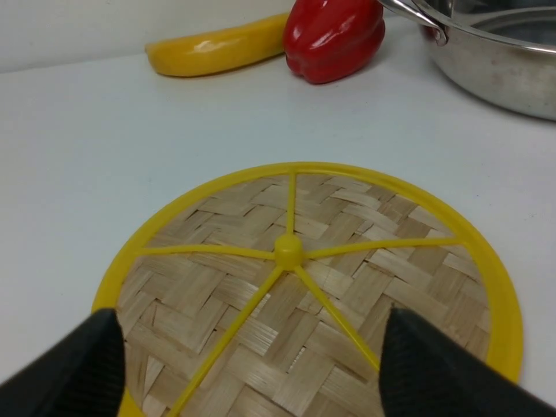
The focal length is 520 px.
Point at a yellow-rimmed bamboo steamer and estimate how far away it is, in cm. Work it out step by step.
Pixel: (256, 281)
Edge pixels: (98, 291), (512, 287)
Span in pixels = √((512 - 98)² + (291 - 287)²) = 414 px
Real span ≈ 21.8 cm
Depth = focal length × real span / span in pixels = 520 × 21.8 / 414 = 27.4 cm
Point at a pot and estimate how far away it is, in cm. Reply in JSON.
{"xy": [519, 50], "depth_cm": 32.3}
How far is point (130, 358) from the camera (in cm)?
25.5
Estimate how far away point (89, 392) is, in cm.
9.6
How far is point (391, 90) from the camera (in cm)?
42.3
